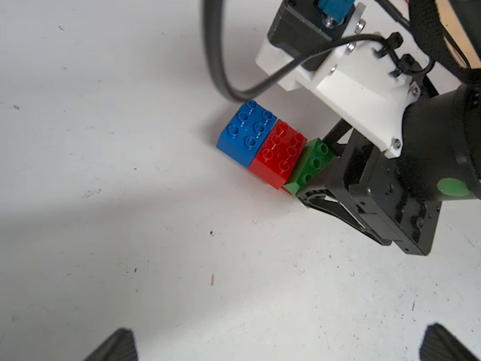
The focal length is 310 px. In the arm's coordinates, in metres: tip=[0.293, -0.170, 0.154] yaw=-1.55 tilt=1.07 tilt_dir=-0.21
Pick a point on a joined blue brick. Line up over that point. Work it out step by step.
Joined blue brick: at (245, 132)
Spot straight below the gripper: (195, 356)
Gap right in the image ≈ 0.016 m
Gap up in the image ≈ 0.155 m
Image right, in the arm's axes = (cos(yaw), sin(yaw)) = (cos(-1.55), sin(-1.55)) = (0.021, -1.000)
Image up, in the arm's axes = (-sin(yaw), cos(yaw)) = (1.000, 0.021)
Move = gap right × image right + gap up × image up = 0.016 × (0.021, -1.000) + 0.155 × (1.000, 0.021) = (0.155, -0.013) m
Goal = tip + move = (0.293, -0.170) + (0.155, -0.013) = (0.448, -0.183) m
Length of the move = √(0.155² + (-0.013)²) = 0.156 m
Already lined up (within 0.02 m)? 0.156 ≥ 0.02, so no
